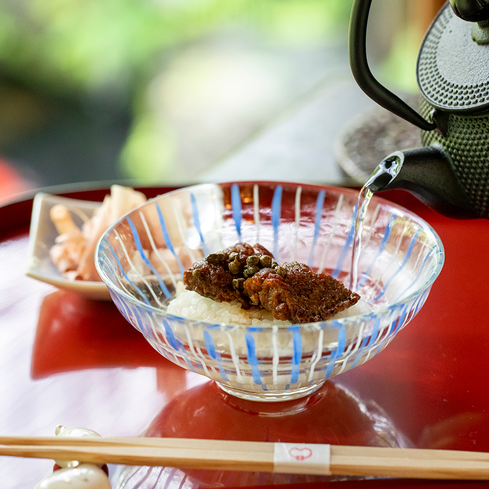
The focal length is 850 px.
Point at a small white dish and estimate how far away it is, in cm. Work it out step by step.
Pixel: (47, 239)
Endpoints: (42, 192), (70, 289)
Size in pixels = √((70 - 42)² + (289 - 192)²) = 101 px
Real size ≈ 4.9 cm
Depth = focal length · real size / size in pixels = 850 · 4.9 / 101 = 41.2 cm
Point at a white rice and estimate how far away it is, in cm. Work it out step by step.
Pixel: (234, 309)
Endpoints: (168, 306), (369, 311)
Size in pixels = √((369 - 168)² + (311 - 306)²) = 201 px
Real size ≈ 7.6 cm
Depth = focal length · real size / size in pixels = 850 · 7.6 / 201 = 32.1 cm
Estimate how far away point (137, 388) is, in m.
0.332
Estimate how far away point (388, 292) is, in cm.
36.2
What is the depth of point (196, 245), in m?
0.397
